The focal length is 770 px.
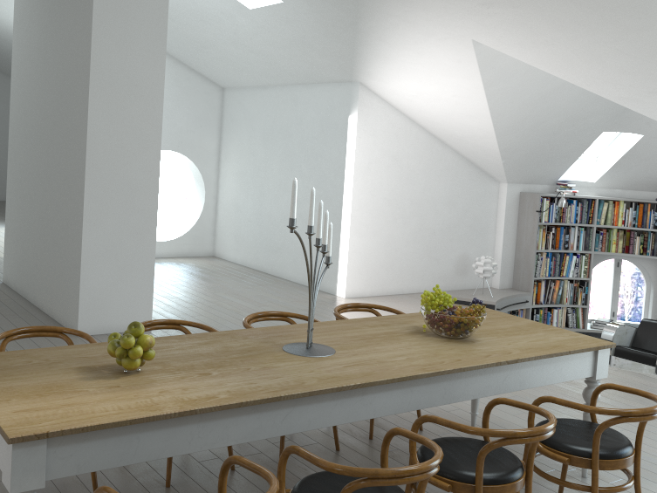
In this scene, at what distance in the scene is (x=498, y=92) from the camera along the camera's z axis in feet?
26.5

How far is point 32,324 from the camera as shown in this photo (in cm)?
714

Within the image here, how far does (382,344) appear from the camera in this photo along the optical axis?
4104mm

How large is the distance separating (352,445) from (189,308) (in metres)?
3.85

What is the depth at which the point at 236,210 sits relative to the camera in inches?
453

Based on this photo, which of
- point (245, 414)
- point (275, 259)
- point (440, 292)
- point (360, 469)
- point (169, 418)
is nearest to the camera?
point (360, 469)

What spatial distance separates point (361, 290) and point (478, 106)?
105 inches

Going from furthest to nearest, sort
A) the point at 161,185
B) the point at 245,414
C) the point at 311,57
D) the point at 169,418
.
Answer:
1. the point at 161,185
2. the point at 311,57
3. the point at 245,414
4. the point at 169,418

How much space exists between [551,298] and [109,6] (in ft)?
24.0

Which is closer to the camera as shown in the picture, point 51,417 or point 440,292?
point 51,417

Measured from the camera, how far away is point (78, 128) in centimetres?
680

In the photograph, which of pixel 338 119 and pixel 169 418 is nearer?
pixel 169 418

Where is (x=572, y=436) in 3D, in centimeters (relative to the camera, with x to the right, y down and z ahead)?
(118, 91, 385)

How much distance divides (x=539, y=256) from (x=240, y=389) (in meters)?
8.31

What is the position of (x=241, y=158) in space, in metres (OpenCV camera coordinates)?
(-1.30, -1.31, 11.38)

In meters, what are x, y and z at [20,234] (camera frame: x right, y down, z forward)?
(-3.36, -0.13, 8.32)

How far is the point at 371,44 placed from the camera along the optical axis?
7910 millimetres

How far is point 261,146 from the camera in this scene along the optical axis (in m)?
10.9

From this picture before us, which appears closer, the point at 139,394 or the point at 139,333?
the point at 139,394

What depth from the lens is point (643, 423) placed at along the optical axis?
3.86 meters

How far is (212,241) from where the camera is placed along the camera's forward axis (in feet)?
39.5

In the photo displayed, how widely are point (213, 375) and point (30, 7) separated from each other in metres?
6.22

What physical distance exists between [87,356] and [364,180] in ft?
20.4
